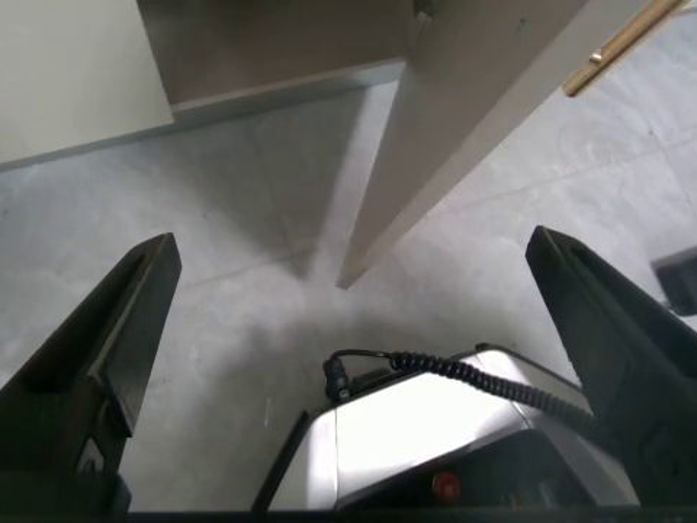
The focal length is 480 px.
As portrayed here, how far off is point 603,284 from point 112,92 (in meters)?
0.563

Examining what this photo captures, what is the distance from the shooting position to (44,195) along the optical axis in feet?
2.199

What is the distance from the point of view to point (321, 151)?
787mm

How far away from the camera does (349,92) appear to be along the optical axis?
0.811 m

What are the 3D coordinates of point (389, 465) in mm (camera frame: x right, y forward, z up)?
(43, 498, -214)

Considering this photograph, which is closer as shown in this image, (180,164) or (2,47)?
(2,47)

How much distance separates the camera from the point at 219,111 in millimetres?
715

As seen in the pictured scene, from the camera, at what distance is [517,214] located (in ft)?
2.855

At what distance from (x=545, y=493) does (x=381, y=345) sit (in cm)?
31.4

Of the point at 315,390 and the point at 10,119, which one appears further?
the point at 315,390

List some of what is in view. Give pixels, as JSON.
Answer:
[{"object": "door", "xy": [482, 131]}]

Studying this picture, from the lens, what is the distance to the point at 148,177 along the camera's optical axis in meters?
0.710

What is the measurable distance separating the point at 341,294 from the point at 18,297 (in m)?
0.476

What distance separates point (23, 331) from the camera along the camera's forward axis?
64.1 cm

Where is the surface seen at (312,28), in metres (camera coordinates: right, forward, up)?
(-0.059, 0.770, 0.380)

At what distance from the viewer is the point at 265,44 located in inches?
29.40

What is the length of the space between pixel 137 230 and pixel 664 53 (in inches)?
42.57

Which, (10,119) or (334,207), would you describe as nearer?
(10,119)
